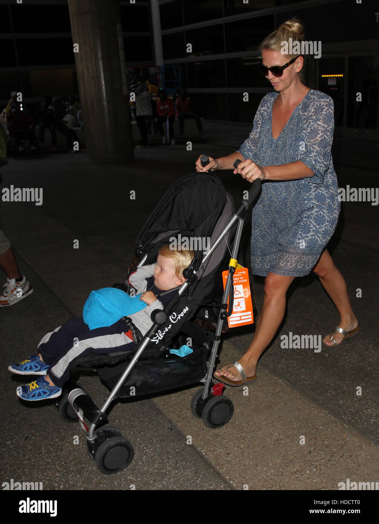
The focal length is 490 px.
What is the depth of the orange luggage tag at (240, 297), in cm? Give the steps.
Endpoints: (236, 268), (242, 325)
Real size ≈ 34.8 cm
Size in the image = √((242 - 236)² + (325 - 268)²) = 57 px
Depth = focal length · real size / size in the image = 490 · 34.8 / 57 = 299.2 cm
